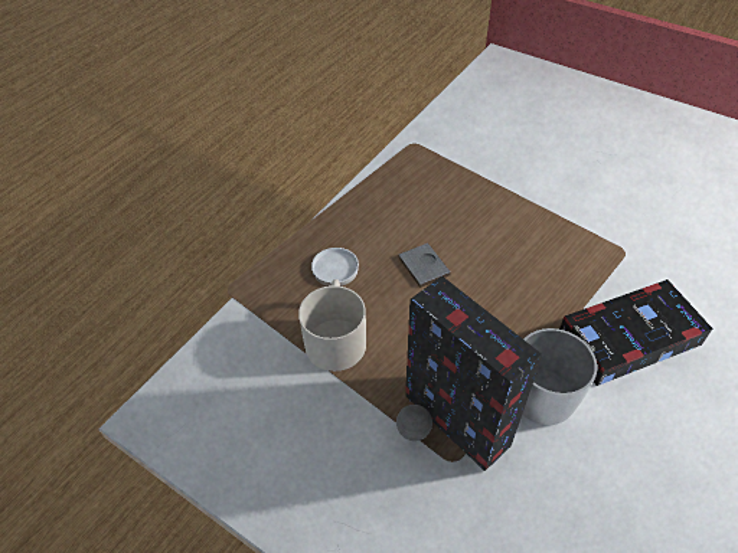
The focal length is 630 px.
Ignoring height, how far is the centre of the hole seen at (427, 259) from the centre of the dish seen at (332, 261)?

14.1 centimeters.

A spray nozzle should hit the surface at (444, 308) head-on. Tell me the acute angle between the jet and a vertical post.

0 degrees.

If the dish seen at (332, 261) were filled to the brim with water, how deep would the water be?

0.8 centimeters.

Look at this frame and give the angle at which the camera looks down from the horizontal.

50 degrees.

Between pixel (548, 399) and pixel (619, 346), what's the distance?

14.9 centimeters.

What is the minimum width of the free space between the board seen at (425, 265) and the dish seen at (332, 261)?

6.4 centimeters.

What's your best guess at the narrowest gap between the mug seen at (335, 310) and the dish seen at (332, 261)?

3.7 centimeters.

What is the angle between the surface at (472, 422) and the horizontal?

90 degrees.

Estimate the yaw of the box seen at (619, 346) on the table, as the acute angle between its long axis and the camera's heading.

70 degrees.

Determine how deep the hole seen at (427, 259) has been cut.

0.5 centimeters.

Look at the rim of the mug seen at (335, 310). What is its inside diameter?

8.2 centimeters.

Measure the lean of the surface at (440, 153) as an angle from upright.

88 degrees.

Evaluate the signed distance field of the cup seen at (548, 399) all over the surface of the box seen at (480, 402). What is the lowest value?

3.8 centimeters.

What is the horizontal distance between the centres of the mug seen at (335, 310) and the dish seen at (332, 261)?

13.8 centimeters.

